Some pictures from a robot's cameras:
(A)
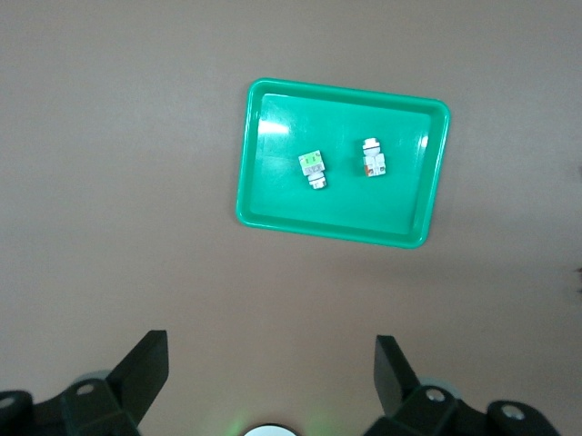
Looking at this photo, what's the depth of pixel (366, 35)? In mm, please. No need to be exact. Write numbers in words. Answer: five hundred eighty-four millimetres
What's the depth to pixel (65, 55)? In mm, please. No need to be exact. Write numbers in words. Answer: six hundred eight millimetres
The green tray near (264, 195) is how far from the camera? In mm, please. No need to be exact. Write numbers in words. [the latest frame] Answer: six hundred thirty-nine millimetres
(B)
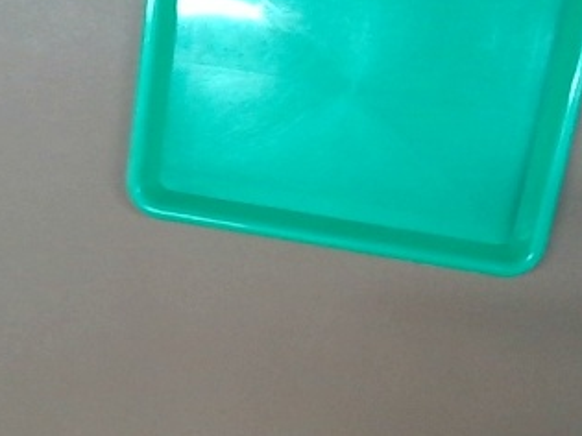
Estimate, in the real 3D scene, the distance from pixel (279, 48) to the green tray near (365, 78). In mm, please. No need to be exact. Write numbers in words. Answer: seventy-one millimetres
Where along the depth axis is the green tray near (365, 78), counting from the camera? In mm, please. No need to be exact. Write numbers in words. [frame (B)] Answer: five hundred seventy-three millimetres
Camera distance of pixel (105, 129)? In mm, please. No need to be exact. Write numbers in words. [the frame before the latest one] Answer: six hundred twenty-seven millimetres
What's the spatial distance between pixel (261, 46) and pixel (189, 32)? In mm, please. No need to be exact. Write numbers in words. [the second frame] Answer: fifty-nine millimetres
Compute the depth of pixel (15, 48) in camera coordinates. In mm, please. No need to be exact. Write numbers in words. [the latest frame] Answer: five hundred eighty-seven millimetres
